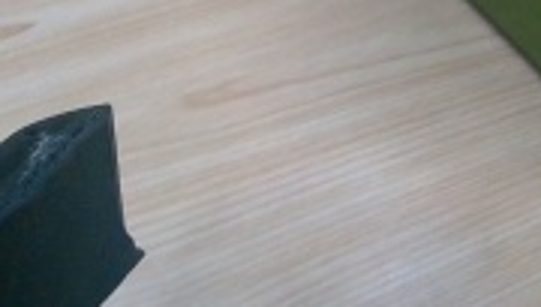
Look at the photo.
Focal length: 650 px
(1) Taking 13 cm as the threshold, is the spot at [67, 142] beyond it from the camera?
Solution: no
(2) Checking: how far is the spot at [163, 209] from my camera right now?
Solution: around 17.6 cm
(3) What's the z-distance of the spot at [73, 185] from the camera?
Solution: around 8.4 cm
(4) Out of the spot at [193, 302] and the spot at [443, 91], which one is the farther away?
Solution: the spot at [443, 91]
